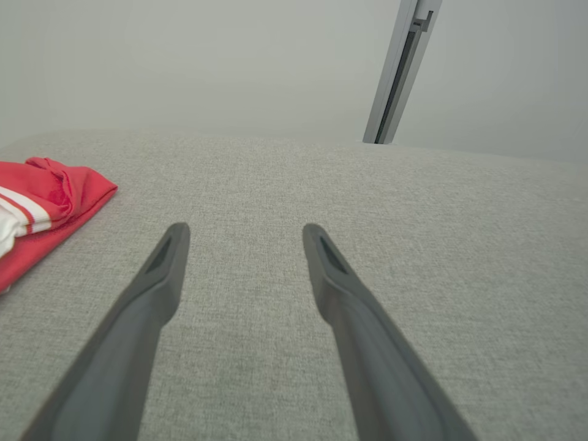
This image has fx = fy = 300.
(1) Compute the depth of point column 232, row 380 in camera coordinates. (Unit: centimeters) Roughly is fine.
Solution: 14cm
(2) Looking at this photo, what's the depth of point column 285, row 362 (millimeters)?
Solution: 153mm
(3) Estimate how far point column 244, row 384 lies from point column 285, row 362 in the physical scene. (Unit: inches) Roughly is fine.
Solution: 1in
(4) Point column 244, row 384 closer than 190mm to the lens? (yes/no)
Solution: yes
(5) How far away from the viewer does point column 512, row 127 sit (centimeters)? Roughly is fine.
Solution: 71cm
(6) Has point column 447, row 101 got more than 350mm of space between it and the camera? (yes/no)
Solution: yes
